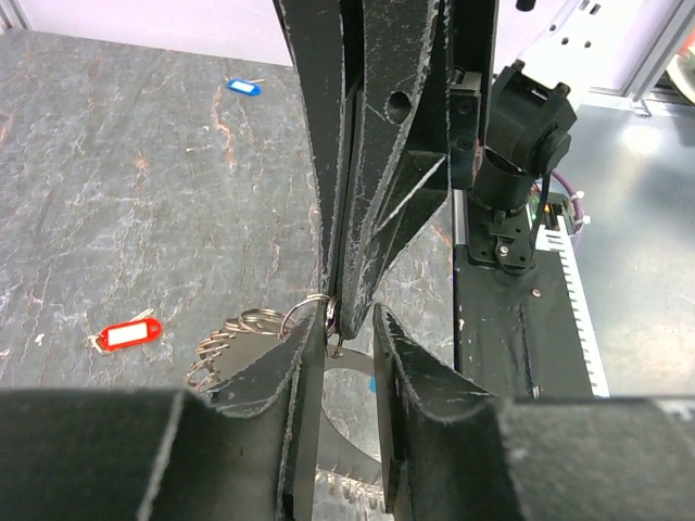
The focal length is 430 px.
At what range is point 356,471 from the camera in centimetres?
30.7

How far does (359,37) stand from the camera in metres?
0.127

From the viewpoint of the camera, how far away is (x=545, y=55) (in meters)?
0.365

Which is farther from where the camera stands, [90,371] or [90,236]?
[90,236]

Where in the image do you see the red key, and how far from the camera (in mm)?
[128,333], 357 mm

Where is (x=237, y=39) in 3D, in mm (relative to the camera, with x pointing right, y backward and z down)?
(-189, -686, -361)

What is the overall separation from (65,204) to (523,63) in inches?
18.75

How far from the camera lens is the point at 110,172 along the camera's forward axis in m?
0.481

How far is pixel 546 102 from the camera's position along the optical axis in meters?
0.364

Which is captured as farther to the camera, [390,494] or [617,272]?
[617,272]

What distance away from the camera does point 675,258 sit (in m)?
0.465

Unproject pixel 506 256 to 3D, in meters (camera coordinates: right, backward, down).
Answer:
(0.156, -0.435, -0.005)

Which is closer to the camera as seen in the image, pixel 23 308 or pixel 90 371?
pixel 90 371

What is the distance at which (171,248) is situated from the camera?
42.1 centimetres

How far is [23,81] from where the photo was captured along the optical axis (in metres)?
0.578

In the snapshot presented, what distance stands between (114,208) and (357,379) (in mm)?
314

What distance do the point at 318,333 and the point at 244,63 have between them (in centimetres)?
63.5

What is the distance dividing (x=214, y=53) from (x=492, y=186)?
0.531m
